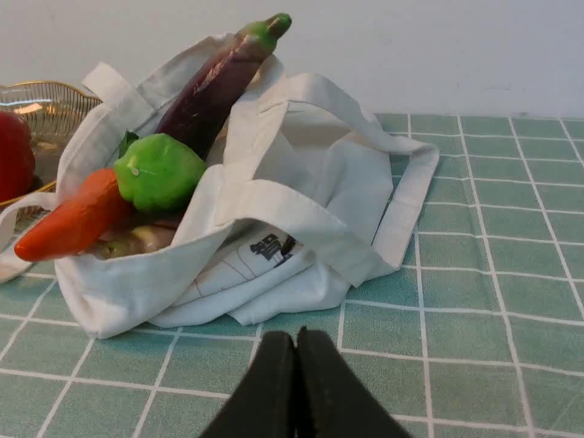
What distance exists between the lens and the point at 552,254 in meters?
0.407

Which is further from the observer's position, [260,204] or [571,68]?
[571,68]

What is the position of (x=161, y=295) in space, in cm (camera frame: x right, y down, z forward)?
(-7.5, 4.4, 31.3)

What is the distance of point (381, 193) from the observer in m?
0.448

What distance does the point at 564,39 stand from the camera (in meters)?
0.545

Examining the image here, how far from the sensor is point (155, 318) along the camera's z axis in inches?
13.20

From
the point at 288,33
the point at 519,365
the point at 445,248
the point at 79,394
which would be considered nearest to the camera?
the point at 519,365

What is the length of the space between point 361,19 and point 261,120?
0.233 metres

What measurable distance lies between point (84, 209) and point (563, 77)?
48.2 centimetres

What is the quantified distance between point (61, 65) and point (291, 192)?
16.52 inches

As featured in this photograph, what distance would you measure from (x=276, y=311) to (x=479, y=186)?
234 millimetres

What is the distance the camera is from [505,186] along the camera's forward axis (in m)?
0.480

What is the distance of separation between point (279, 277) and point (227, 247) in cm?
3.6

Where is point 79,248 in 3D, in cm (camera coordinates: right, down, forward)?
(-12.3, 1.7, 31.4)

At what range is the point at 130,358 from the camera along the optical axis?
32.0 centimetres

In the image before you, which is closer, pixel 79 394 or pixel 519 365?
pixel 519 365

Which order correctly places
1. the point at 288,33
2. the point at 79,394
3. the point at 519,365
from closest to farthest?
1. the point at 519,365
2. the point at 79,394
3. the point at 288,33

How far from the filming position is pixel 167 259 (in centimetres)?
29.9

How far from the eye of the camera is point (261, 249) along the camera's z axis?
0.327 meters

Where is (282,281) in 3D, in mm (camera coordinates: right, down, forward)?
(-6, 38, 335)

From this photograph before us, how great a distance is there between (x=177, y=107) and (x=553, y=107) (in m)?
0.403

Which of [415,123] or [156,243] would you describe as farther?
[415,123]

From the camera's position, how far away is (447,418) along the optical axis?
0.963 ft
